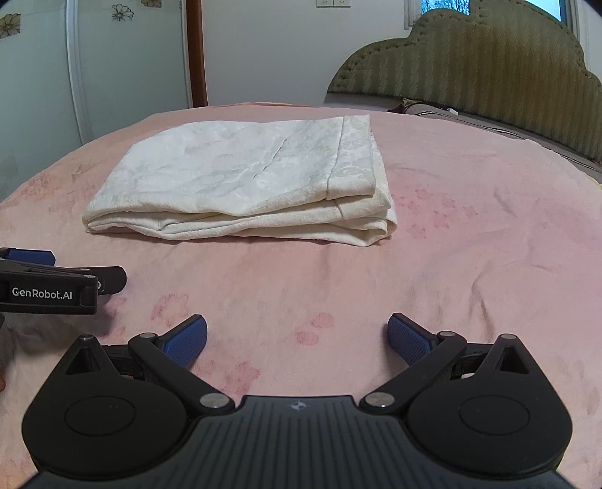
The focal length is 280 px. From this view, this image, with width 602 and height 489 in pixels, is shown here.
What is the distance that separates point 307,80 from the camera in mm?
1208

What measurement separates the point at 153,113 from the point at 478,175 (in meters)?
1.310

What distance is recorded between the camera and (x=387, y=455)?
40 millimetres

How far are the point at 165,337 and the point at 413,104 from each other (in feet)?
4.164

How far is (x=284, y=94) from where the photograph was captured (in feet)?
4.183

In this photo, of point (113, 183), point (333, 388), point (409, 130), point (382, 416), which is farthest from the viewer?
point (409, 130)

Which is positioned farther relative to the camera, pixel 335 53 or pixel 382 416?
pixel 335 53

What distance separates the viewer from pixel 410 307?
136 millimetres

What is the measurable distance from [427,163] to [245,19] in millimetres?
1399

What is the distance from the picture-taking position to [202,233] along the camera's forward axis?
0.160 m

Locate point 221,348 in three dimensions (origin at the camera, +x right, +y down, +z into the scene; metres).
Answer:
(-0.037, 0.045, 0.121)

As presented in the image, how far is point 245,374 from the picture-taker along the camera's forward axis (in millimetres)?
112

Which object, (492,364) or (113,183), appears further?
(113,183)

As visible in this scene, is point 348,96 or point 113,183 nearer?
point 113,183

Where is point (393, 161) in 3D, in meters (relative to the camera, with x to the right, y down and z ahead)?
(0.093, -0.092, 0.265)

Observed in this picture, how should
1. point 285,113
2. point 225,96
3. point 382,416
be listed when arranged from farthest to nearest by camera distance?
1. point 225,96
2. point 285,113
3. point 382,416

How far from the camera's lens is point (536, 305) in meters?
0.126

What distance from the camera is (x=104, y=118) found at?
773 mm

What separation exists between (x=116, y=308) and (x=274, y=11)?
1.501m

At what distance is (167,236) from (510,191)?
304 millimetres

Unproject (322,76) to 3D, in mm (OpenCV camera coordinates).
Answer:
(103, -858, 1179)

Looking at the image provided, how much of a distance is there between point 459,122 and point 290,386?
42.13 inches

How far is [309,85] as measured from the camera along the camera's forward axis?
4.000 ft
